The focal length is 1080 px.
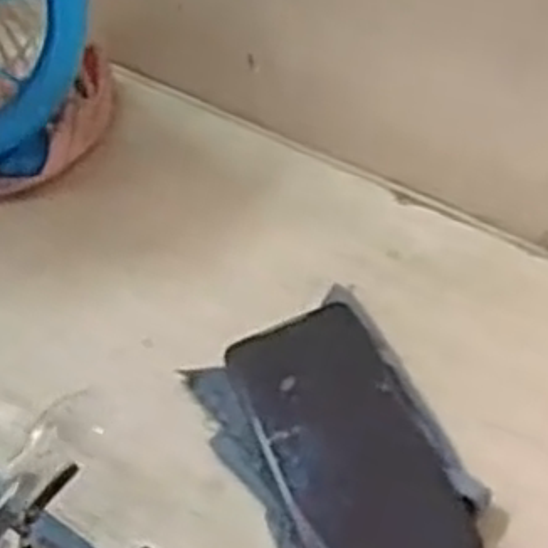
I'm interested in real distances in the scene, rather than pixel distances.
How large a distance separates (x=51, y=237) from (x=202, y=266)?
0.099 metres

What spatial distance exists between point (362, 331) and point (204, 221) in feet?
0.484

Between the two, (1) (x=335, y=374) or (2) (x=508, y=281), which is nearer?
(1) (x=335, y=374)

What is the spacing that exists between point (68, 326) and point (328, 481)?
18.5 cm

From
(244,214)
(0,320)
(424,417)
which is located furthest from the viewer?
(244,214)

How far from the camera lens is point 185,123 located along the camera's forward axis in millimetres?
740

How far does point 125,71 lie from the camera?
0.755 metres

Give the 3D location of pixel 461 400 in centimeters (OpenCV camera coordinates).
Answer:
(10.0, 6.8, 60.5)

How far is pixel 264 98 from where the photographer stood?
71.8cm

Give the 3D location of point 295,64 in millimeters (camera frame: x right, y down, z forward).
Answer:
(14, -136, 694)

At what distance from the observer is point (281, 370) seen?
59.3cm

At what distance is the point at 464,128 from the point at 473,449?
0.195 metres

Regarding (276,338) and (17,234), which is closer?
(276,338)

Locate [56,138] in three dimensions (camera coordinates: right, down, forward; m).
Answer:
(-0.146, -0.090, 0.709)

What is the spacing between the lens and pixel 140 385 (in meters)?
0.617

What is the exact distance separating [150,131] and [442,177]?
0.200 metres

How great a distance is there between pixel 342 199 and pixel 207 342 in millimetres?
136

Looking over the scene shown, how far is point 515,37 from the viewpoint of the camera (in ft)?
1.939

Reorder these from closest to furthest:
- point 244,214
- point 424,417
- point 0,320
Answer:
point 424,417 < point 0,320 < point 244,214

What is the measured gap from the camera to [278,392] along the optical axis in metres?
0.585

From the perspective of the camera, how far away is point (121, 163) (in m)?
0.724

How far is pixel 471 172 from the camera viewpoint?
676 millimetres
